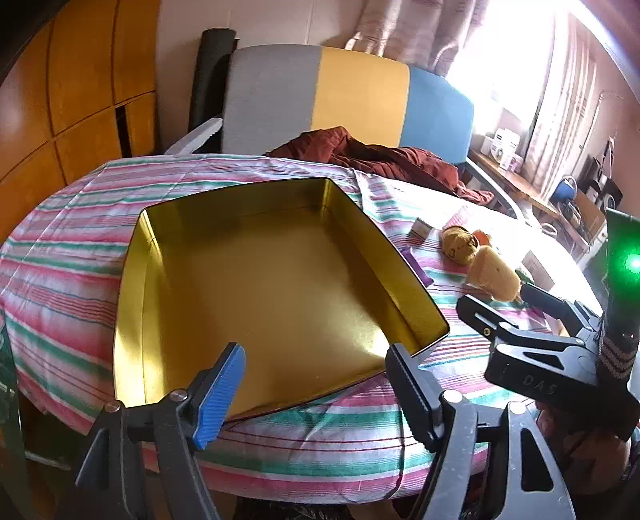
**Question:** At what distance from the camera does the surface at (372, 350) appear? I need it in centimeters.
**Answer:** Roughly 23.5 centimeters

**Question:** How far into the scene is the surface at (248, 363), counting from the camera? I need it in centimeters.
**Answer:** Roughly 21.0 centimeters

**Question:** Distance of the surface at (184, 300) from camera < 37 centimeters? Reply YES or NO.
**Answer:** YES

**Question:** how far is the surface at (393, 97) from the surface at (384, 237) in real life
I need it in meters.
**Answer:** Roughly 0.925 meters

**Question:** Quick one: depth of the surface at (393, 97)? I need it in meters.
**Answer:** Roughly 0.785 meters

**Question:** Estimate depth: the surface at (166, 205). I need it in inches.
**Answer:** Roughly 11.0 inches

